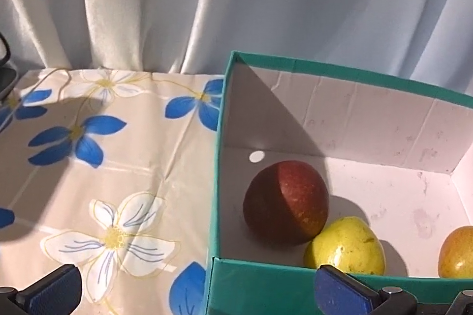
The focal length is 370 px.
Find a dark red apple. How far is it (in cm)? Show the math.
Location: (287, 202)
Edge pixels: (283, 161), (287, 246)
Size in pixels = √((287 - 283)² + (246 - 161)²) = 85 px
True size ≈ 6.3 cm
Distance from the camera = focal length × true size / size in pixels = 370 × 6.3 / 85 = 27.4 cm
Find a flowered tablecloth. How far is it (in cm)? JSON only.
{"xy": [78, 169], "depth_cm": 34.7}
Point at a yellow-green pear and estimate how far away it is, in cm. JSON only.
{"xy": [346, 246], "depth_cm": 23.1}
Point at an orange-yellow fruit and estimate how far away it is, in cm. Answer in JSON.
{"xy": [470, 251], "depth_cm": 23.5}
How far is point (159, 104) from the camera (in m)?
0.422
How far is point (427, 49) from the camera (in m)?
0.443
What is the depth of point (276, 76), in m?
0.310
